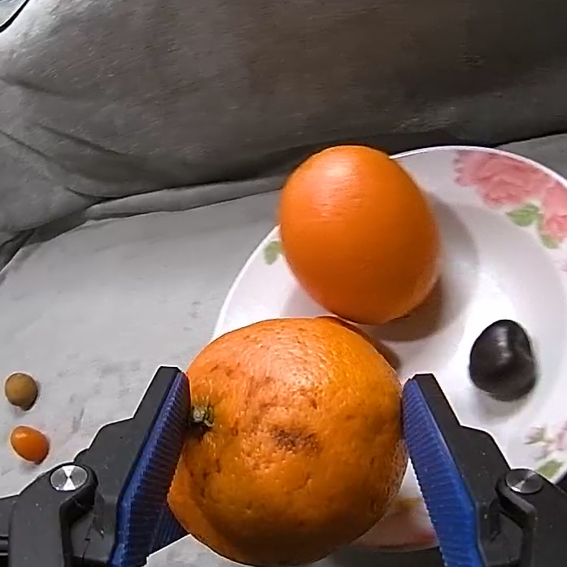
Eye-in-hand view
**Question:** Which is the wider of the two in real life, the tangerine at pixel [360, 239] or the dark fruit at pixel [500, 364]?
**Answer:** the tangerine

**Question:** Locate the flowered white plate at pixel [528, 250] first; is the tangerine on its left or right side in the image?
**Answer:** left

**Question:** Considering the location of the tangerine at pixel [360, 239], what displacement along the camera's left/right, up/down and forward/back would the big rough orange at pixel [293, 460] need to reach it? Measure in cm.
**Answer:** right 2.5 cm, then up 5.3 cm, then forward 7.6 cm

**Question:** Looking at the dark fruit at pixel [500, 364], would the big rough orange at pixel [293, 460] have to come closer to the camera or go farther from it to end up there?
**Answer:** farther

**Question:** Across the image, toward the dark fruit at pixel [500, 364], which way does the tangerine need to go? Left or right?
**Answer:** right

